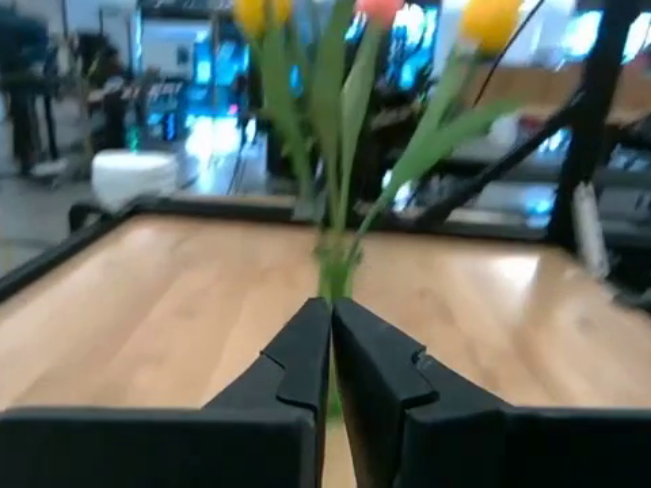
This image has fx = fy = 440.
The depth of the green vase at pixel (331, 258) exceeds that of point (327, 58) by 6.1cm.
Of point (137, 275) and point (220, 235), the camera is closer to point (137, 275).
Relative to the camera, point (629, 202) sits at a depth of 274.4cm.
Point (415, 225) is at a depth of 76.0cm.
